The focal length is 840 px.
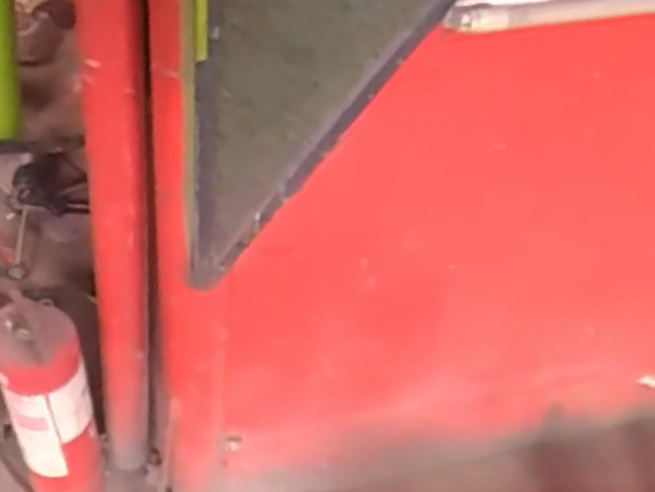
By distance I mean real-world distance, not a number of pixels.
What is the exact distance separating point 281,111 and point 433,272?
0.417 meters

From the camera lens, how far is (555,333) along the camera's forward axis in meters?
1.477

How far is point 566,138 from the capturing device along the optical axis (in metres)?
1.205

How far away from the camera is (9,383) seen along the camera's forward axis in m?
1.180

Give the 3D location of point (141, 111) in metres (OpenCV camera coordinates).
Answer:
(-0.232, -0.169, 1.035)

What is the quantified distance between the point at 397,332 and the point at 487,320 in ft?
0.534

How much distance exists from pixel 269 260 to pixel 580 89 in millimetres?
442

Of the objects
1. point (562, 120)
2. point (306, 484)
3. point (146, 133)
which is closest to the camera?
point (146, 133)

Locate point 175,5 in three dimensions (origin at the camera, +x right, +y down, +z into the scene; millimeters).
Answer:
(-161, -254, 891)

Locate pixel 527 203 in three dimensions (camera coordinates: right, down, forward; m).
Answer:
(0.278, -0.058, 1.270)

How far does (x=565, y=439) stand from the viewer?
65.51 inches

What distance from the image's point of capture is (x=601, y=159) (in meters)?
1.251

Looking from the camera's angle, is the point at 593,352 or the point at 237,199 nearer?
the point at 237,199

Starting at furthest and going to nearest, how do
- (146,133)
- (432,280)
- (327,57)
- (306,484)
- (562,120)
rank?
(306,484) → (432,280) → (562,120) → (146,133) → (327,57)

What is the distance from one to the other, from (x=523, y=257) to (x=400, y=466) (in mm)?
442

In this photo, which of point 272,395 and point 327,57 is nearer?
point 327,57

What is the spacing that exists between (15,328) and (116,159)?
0.298 m

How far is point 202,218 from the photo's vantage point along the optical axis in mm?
1041

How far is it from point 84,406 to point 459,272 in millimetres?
608

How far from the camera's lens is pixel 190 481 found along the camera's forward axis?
1.378 metres

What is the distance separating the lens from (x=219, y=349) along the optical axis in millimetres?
1207

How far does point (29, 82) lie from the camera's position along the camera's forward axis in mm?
1277
